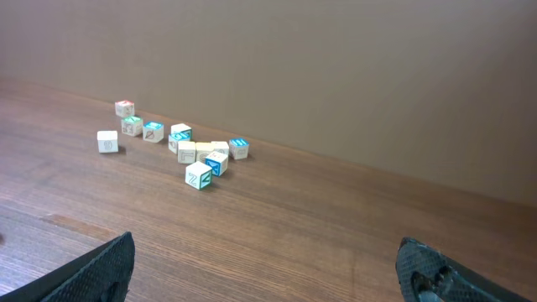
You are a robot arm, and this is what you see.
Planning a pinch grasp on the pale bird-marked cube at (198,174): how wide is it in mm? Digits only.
40
